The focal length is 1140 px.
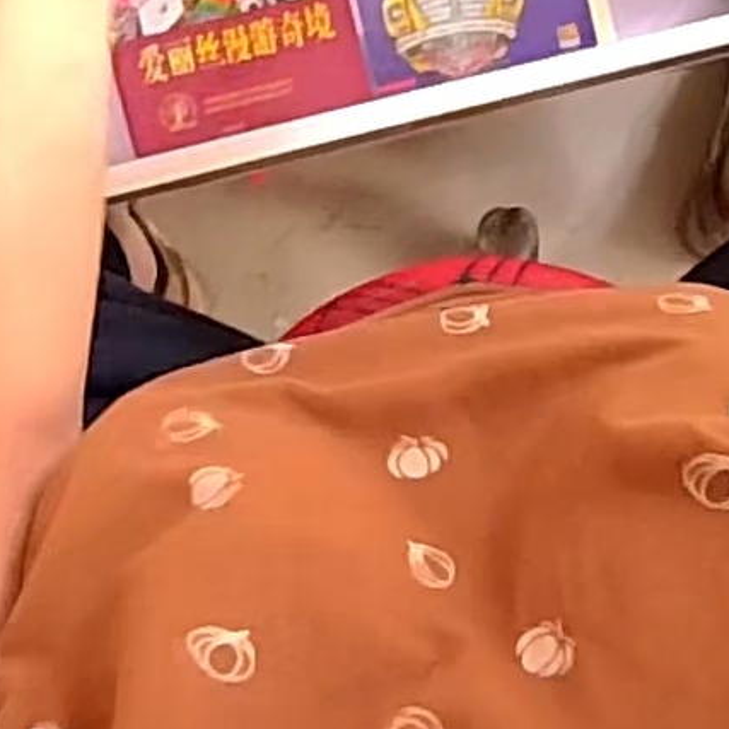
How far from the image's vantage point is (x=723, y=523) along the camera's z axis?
0.269 metres

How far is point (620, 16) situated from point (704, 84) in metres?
0.184

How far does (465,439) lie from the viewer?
32.4 cm

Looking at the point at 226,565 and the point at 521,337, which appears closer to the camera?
the point at 226,565

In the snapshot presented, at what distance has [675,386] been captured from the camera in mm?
303

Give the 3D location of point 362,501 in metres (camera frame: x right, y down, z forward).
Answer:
(0.000, 0.037, 0.313)

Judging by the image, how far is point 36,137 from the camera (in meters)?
0.359

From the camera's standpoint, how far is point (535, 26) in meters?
0.698

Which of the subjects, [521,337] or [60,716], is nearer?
[60,716]

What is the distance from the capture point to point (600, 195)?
897 mm

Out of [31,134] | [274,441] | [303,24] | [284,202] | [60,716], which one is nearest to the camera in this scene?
[60,716]

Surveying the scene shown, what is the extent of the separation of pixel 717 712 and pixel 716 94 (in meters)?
0.702

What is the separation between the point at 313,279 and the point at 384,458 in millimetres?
610

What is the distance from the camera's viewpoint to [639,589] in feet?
0.887

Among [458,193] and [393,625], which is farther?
[458,193]

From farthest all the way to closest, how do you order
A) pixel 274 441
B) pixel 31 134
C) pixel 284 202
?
pixel 284 202 > pixel 31 134 > pixel 274 441

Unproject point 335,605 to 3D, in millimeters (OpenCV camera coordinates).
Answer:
(-7, 59, 282)

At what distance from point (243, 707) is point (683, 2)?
57.7cm

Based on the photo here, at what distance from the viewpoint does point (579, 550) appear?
0.283 m

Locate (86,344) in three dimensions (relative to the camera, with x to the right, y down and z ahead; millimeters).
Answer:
(-95, -7, 392)

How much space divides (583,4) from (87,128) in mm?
424

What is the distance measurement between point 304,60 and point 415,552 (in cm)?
44.7

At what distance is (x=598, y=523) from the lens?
0.284m
